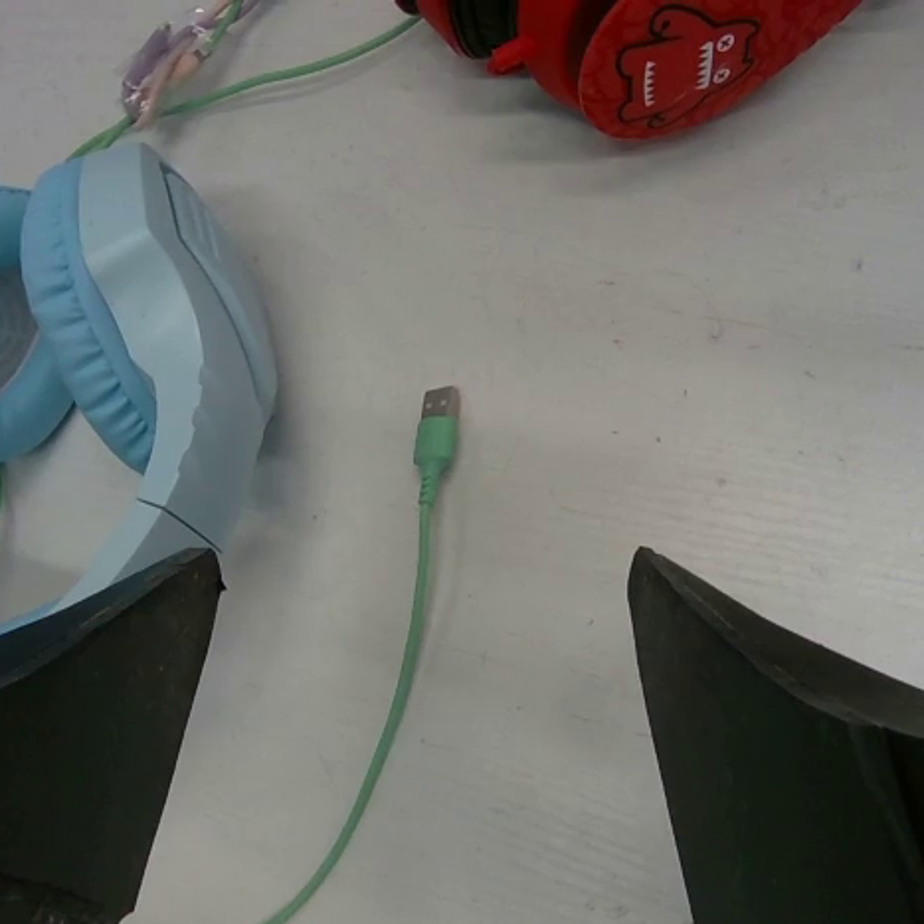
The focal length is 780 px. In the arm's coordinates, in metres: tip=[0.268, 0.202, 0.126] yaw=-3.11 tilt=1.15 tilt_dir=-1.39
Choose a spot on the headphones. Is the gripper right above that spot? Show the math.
Headphones: pixel (167, 339)
Spot straight below the gripper: (543, 615)
Gap right in the image: about -0.089 m
Gap up in the image: about 0.072 m
Image right, in the arm's axes = (cos(yaw), sin(yaw)) = (cos(-3.11), sin(-3.11)) = (-1.000, -0.032)
Image up, in the arm's axes = (-sin(yaw), cos(yaw)) = (0.032, -1.000)
Move = gap right * image right + gap up * image up = -0.089 * (-1.000, -0.032) + 0.072 * (0.032, -1.000) = (0.091, -0.069) m
New position = tip + move = (0.268, 0.202) + (0.091, -0.069) = (0.359, 0.133) m
Length of the move = sqrt(0.091^2 + (-0.069)^2) = 0.114 m
Lined up (within 0.02 m)? 0.114 >= 0.02, so no
